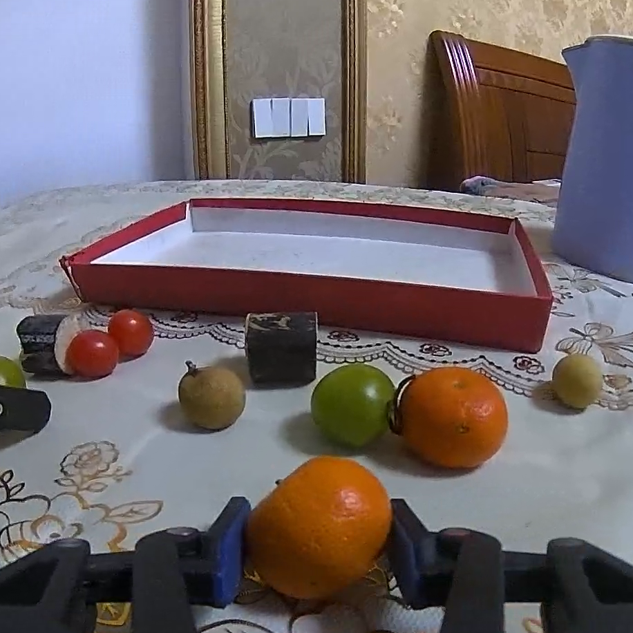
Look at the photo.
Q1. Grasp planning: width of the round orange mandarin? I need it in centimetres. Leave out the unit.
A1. 3.9

